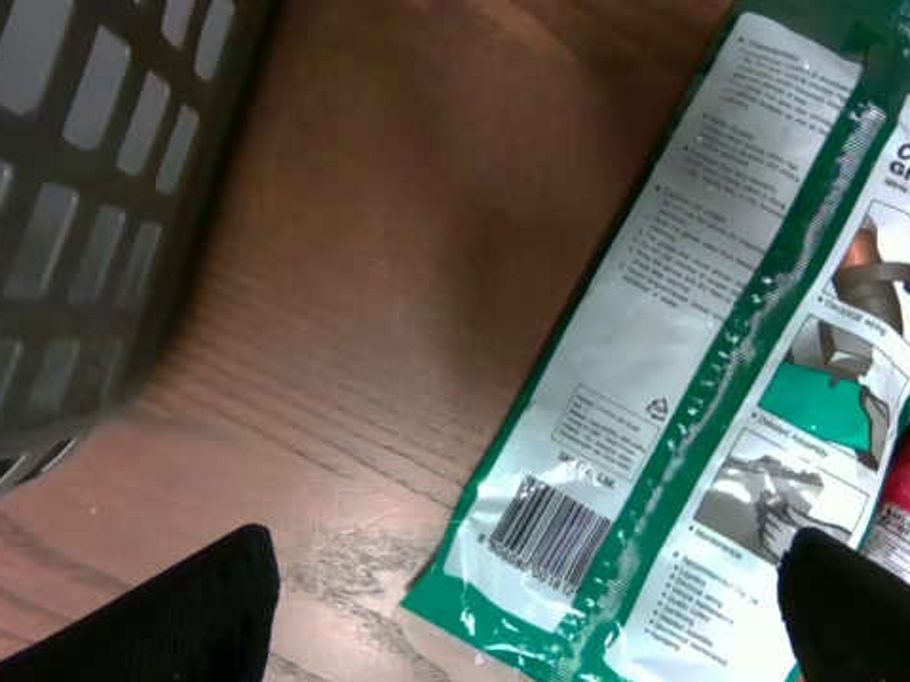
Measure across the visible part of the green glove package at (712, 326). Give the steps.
True size ≈ 12.7 cm
Edge pixels: (598, 264), (901, 430)
Size in pixels = √((901 − 598)² + (430 − 264)²) = 345 px
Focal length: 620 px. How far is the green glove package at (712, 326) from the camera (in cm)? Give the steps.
Distance from the camera = focal length × true size / size in pixels = 620 × 12.7 / 345 = 22.8 cm
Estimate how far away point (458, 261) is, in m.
0.239
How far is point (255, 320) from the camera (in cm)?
23.6
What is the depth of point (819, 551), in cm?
8.4
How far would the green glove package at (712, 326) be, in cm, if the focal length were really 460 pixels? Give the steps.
Distance from the camera = focal length × true size / size in pixels = 460 × 12.7 / 345 = 16.9 cm
